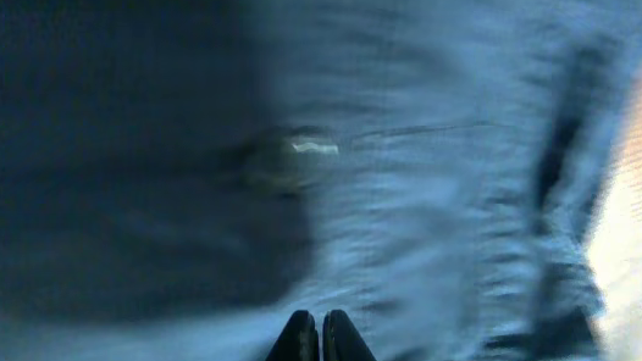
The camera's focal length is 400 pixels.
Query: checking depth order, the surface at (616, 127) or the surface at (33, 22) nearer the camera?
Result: The surface at (33, 22) is nearer the lens.
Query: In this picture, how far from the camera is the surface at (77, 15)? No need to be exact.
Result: The camera is 9 cm from the surface at (77, 15).
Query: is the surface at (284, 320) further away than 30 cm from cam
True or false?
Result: false
